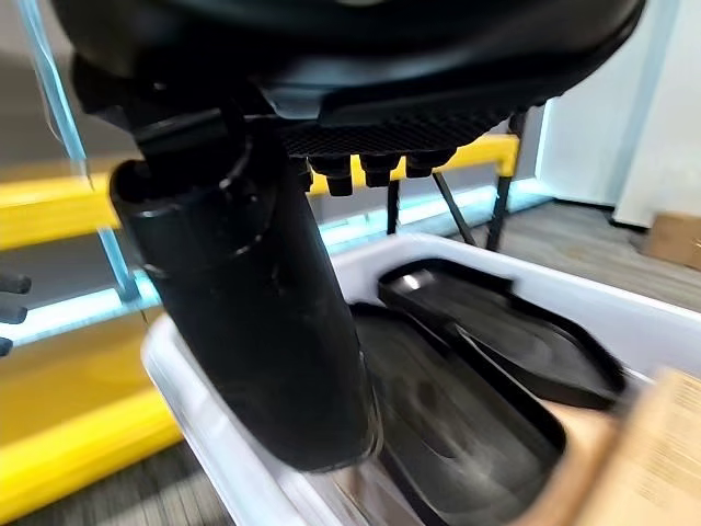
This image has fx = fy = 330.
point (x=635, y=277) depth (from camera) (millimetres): 1281
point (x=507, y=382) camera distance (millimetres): 290
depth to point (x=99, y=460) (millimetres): 471
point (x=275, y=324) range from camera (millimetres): 62
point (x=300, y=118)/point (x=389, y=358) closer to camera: point (x=300, y=118)
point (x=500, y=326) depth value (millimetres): 377
